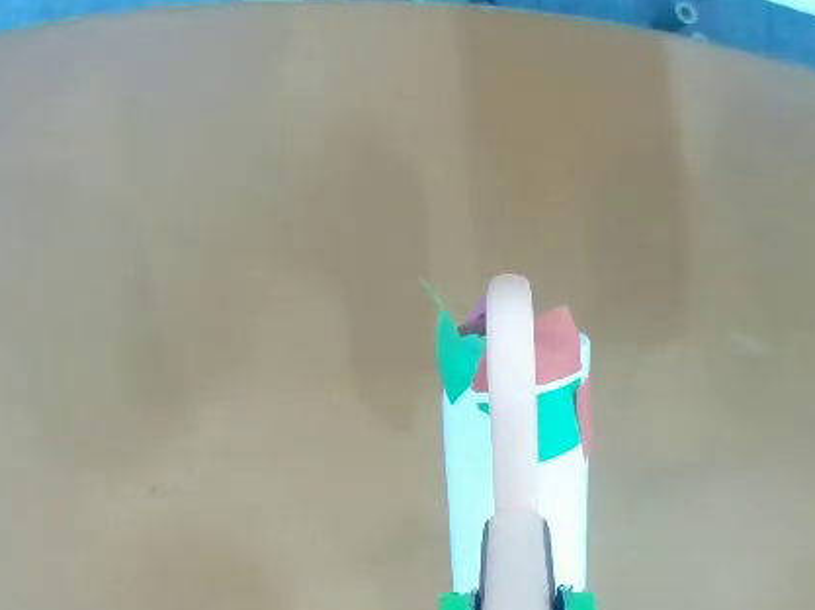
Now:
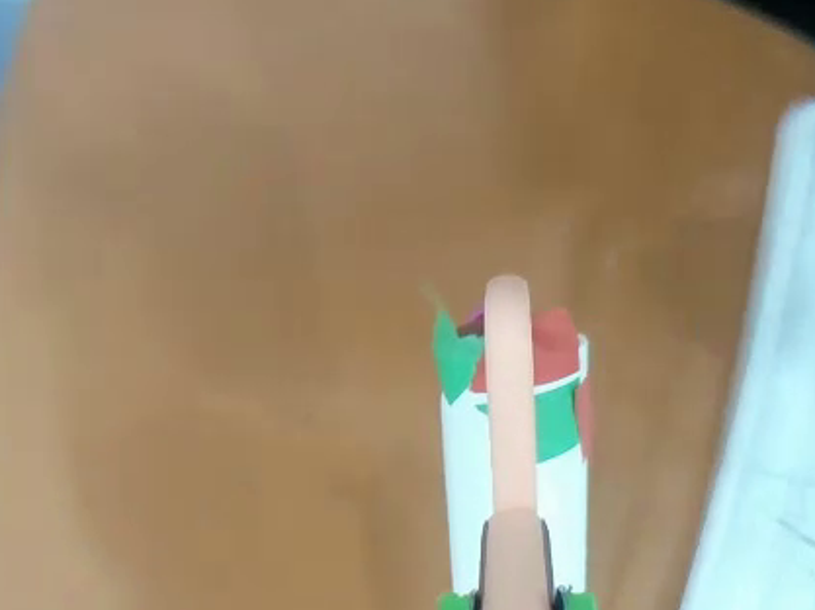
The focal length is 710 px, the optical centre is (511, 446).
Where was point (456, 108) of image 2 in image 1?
[181, 211]
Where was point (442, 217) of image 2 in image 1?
[203, 315]
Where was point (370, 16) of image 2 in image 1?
[80, 159]
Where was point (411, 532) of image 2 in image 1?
[287, 602]
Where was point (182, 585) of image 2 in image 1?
out of view
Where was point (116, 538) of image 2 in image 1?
out of view
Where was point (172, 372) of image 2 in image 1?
[30, 540]
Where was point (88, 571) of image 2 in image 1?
out of view
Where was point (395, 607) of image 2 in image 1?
out of view
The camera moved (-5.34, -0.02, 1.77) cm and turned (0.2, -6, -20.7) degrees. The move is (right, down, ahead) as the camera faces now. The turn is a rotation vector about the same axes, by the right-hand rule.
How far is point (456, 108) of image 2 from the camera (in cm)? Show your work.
Same point in image 1: (181, 211)
Lens distortion: too large to triangulate
Depth ≈ 31.1 cm
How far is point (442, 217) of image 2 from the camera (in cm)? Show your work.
Same point in image 1: (203, 315)
Lens distortion: too large to triangulate
Depth ≈ 32.3 cm
